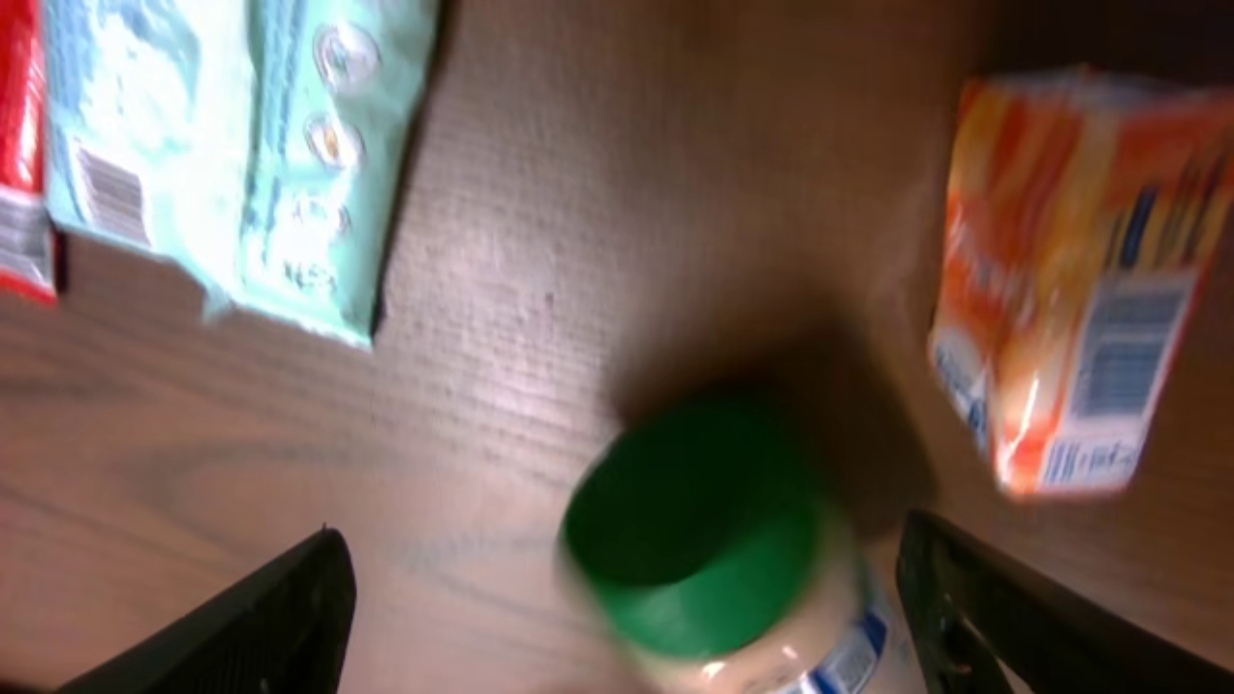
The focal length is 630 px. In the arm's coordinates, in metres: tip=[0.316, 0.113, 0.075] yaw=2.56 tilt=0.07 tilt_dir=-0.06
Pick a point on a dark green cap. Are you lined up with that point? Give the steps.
Dark green cap: pixel (691, 529)
Going straight down, the gripper lands at: (633, 328)
Offset right in the picture ≈ 0.015 m
Offset up in the picture ≈ -0.020 m
Picture right, in the arm's axes = (cos(yaw), sin(yaw)) = (cos(2.56), sin(2.56)) = (-0.836, 0.549)
Picture up, in the arm's axes = (-sin(yaw), cos(yaw)) = (-0.549, -0.836)
Move = offset right × picture right + offset up × picture up = 0.015 × (-0.836, 0.549) + (-0.020) × (-0.549, -0.836) = (-0.002, 0.025) m
Target = tip + move = (0.316, 0.113) + (-0.002, 0.025) = (0.314, 0.138) m
Length of the move = √((-0.002)² + 0.025²) = 0.025 m
Lined up (within 0.02 m)? 0.025 ≥ 0.02, so no
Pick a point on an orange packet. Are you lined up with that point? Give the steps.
Orange packet: pixel (1090, 184)
Going straight down, the gripper lands at: (633, 328)
Offset right in the picture ≈ 0.072 m
Offset up in the picture ≈ 0.052 m
Picture right, in the arm's axes = (cos(yaw), sin(yaw)) = (cos(2.56), sin(2.56)) = (-0.836, 0.549)
Picture up, in the arm's axes = (-sin(yaw), cos(yaw)) = (-0.549, -0.836)
Move = offset right × picture right + offset up × picture up = 0.072 × (-0.836, 0.549) + 0.052 × (-0.549, -0.836) = (-0.089, -0.004) m
Target = tip + move = (0.316, 0.113) + (-0.089, -0.004) = (0.227, 0.109) m
Length of the move = √((-0.089)² + (-0.004)²) = 0.089 m
Lined up (within 0.02 m)? 0.089 ≥ 0.02, so no
